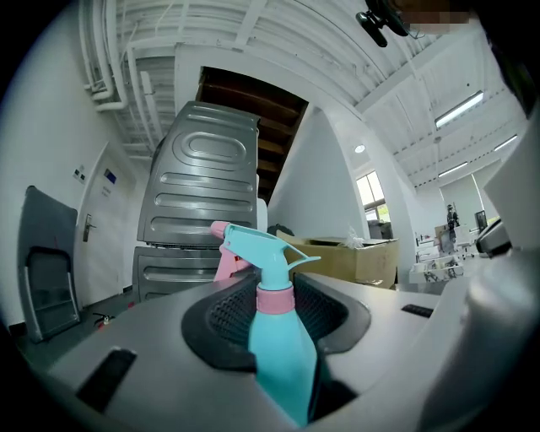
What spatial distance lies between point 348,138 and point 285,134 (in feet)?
3.531

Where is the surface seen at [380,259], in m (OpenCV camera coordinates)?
(0.467, 0.197, 0.426)

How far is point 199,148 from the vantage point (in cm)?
50.8

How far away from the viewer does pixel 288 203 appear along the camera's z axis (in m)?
1.842

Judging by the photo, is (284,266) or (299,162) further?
(299,162)

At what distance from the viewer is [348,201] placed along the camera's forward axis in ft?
3.175

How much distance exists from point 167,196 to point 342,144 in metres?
1.461

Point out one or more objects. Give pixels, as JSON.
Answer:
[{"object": "bottle", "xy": [284, 354]}]

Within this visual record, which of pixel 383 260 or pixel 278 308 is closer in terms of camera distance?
pixel 278 308

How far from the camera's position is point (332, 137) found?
1.138 meters

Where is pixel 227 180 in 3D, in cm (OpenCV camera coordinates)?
(-19.0, -14.4, 53.2)

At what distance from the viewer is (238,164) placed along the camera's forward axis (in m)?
0.576

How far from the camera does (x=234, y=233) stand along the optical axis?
0.121 meters

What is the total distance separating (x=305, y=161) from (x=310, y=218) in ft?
2.431

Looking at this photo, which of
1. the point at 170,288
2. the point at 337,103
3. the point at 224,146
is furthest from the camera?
the point at 337,103

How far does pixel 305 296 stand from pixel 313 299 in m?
0.011

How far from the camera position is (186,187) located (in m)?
0.447

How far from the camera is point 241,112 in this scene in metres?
0.681
